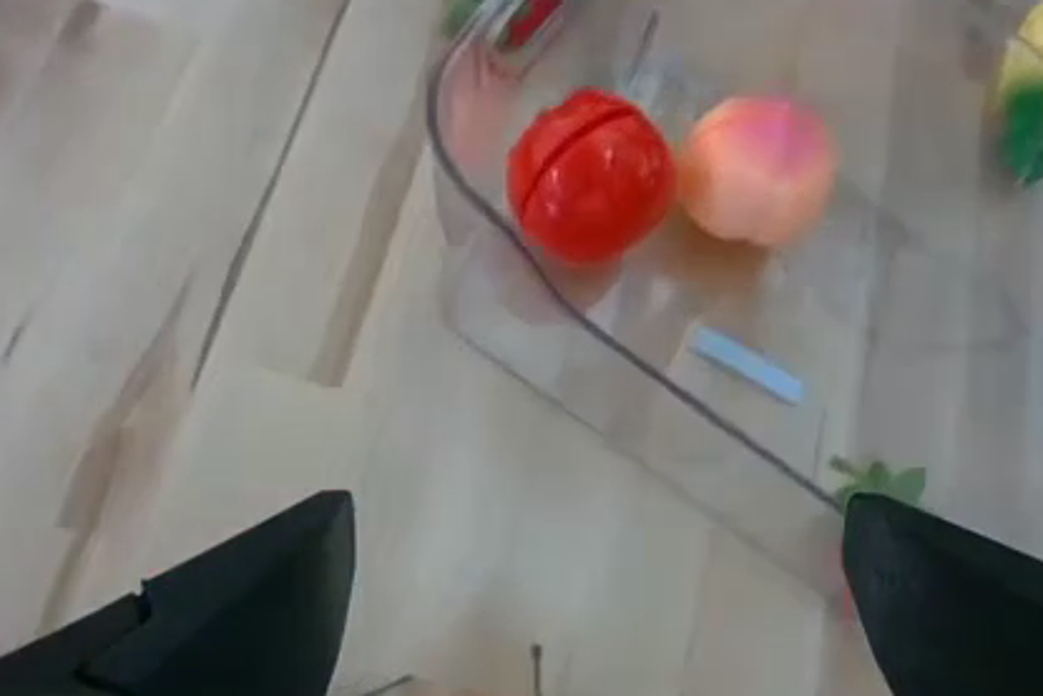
**Question:** What does the red tomato near [591, 162] measure across?
A) 9.2 cm
B) 5.2 cm
C) 2.9 cm
**Answer:** B

